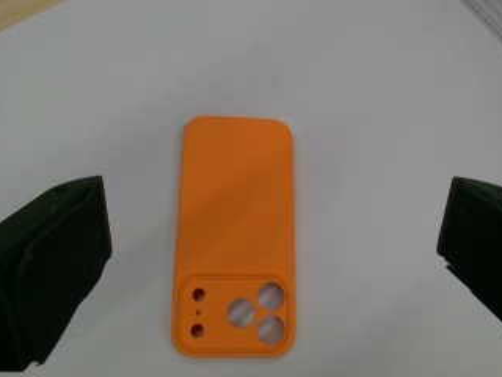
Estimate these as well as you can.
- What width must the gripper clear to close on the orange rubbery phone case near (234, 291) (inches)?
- Approx. 2.9 in.
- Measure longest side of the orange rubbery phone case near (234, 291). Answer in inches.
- Approx. 5.9 in.
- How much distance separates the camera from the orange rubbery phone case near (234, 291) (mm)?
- Approx. 207 mm.
